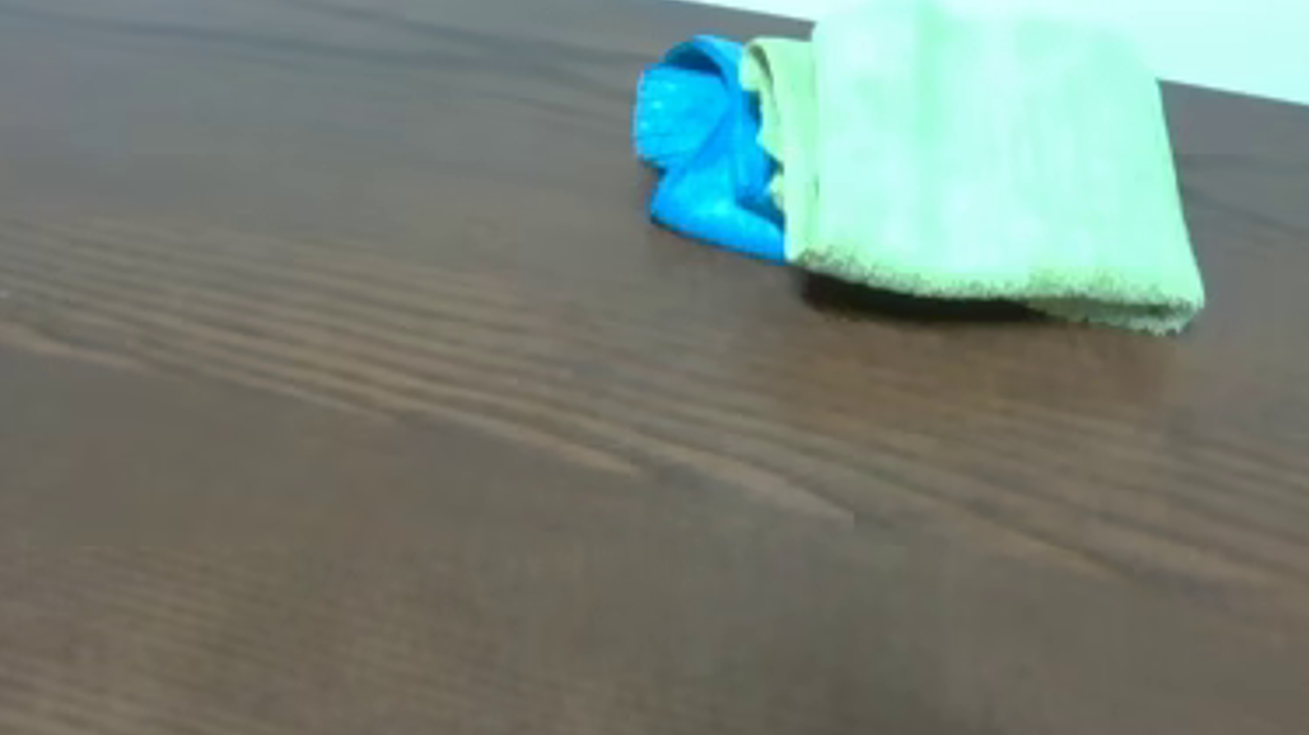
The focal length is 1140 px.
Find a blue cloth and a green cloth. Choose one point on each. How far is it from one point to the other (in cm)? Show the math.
Blue cloth: at (698, 148), depth ≈ 42.3 cm
Green cloth: at (964, 134), depth ≈ 38.2 cm
Difference in the image plane ≈ 9.2 cm
Depth difference = 42.3 - 38.2 = 4.1 cm
Straight-line distance = sqrt(difference in the image plane^2 + depth difference^2) = sqrt(9.2^2 + 4.1^2) = 10.1 cm
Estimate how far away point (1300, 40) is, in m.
0.55
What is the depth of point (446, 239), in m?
0.42
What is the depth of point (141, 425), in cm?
33.5
